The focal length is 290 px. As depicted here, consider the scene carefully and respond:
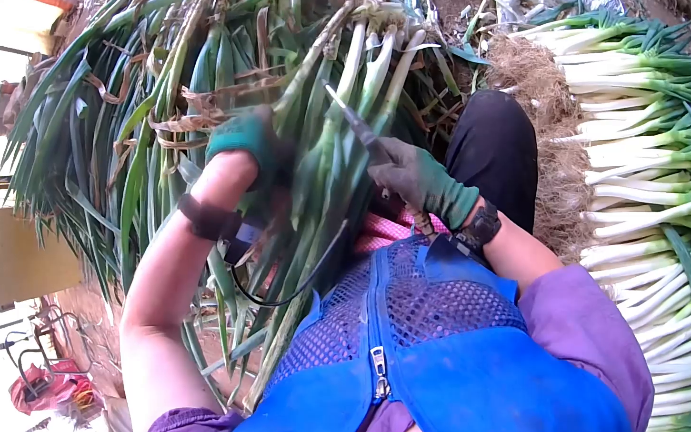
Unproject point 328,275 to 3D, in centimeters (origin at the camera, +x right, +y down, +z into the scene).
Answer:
(-2.4, 9.0, 44.0)

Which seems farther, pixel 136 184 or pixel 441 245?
pixel 136 184

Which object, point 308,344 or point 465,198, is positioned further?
point 465,198

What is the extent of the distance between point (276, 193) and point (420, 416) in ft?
1.27

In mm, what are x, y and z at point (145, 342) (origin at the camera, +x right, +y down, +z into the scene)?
(-196, 128, 222)

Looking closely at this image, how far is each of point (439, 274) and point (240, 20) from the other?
22.82 inches

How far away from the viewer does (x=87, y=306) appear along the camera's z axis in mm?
1484

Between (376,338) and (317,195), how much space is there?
258 millimetres

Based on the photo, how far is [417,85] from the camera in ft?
2.61

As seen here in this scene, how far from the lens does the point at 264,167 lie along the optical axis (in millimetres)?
453

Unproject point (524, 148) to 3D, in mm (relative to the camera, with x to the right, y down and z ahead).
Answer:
(282, -104, 388)

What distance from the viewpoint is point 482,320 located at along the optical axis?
0.22 m

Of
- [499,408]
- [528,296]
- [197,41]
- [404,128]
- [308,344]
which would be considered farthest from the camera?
[404,128]

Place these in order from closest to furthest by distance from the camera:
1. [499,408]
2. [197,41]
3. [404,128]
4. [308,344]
[499,408], [308,344], [197,41], [404,128]

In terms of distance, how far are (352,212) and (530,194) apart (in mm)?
306

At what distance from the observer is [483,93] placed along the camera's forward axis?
41.1cm

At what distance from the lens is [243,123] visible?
1.073ft

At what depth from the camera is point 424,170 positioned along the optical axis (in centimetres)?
35.9

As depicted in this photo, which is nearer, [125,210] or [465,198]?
[465,198]

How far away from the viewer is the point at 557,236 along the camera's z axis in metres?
0.61

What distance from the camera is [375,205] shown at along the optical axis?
1.777 feet

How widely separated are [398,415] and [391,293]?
12.1cm

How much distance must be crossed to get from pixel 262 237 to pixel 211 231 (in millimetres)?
146
